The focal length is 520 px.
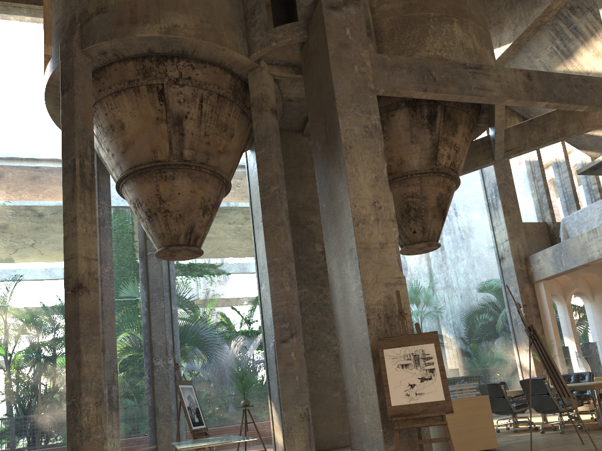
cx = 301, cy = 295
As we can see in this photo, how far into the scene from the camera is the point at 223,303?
5195 cm

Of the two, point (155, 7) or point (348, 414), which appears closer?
point (348, 414)

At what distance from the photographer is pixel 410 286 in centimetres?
5390

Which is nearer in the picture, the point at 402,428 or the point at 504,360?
the point at 402,428

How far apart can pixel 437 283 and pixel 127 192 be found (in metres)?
48.6

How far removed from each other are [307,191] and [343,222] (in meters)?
3.82

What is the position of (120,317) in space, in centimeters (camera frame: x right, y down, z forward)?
(-1368, 168, 3921)

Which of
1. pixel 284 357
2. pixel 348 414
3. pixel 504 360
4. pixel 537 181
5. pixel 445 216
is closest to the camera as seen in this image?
pixel 348 414

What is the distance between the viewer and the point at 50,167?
43.0 metres

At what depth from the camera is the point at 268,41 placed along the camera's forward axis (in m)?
8.02

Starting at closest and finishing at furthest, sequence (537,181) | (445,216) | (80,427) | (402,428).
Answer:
(402,428) → (80,427) → (445,216) → (537,181)

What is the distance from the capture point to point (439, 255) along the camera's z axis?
183ft

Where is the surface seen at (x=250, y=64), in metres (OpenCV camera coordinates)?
(-0.81, -3.74, 8.37)

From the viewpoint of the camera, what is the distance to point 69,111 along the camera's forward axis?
24.2 ft

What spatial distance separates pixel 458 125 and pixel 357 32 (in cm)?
334

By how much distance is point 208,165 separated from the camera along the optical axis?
28.2ft

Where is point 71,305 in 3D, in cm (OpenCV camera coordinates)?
(-302, 13, 680)

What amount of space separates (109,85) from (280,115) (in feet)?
10.5

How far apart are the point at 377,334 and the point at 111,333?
562 centimetres

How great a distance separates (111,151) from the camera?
27.9ft

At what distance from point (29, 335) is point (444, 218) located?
110 feet

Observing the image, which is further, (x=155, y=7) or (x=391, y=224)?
(x=155, y=7)

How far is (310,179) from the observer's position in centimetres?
1059
